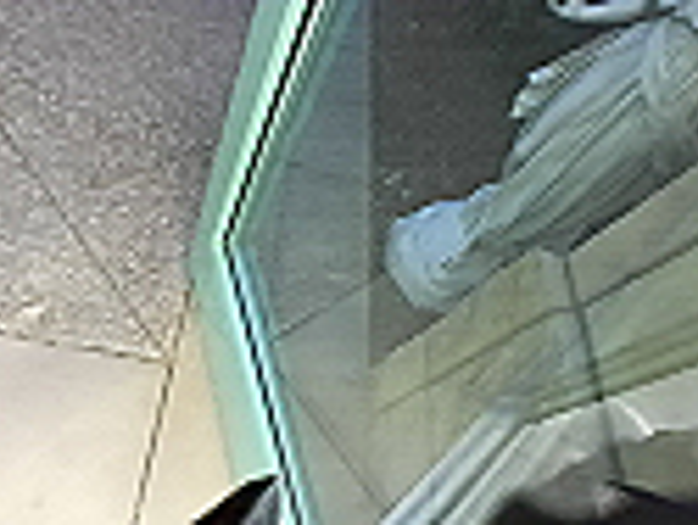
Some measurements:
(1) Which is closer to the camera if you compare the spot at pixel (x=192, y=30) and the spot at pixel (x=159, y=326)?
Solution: Closer: the spot at pixel (x=159, y=326)
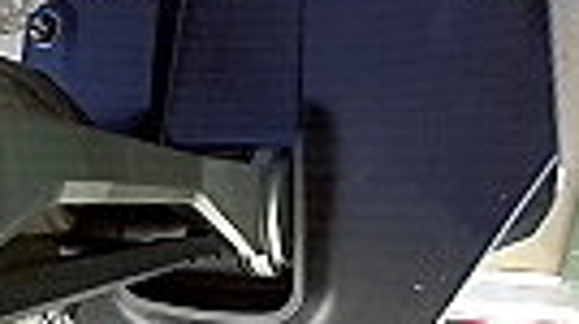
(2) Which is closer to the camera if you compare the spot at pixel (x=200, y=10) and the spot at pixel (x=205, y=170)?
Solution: Closer: the spot at pixel (x=205, y=170)
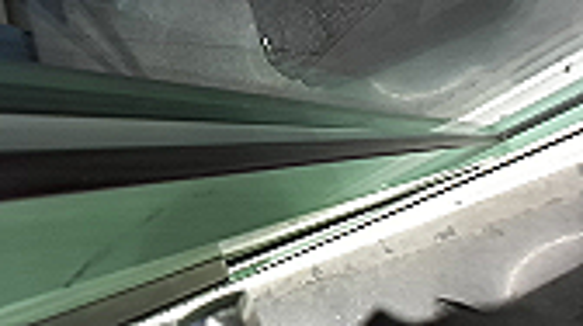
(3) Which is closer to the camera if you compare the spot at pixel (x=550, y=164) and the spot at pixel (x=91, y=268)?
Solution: Closer: the spot at pixel (x=91, y=268)
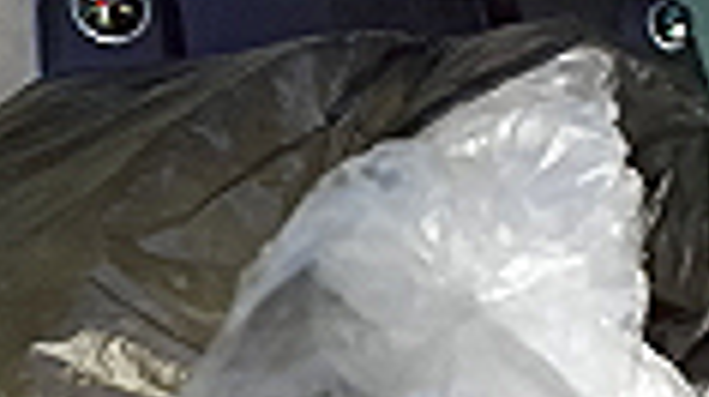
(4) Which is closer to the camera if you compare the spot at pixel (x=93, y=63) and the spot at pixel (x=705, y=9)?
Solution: Closer: the spot at pixel (x=93, y=63)
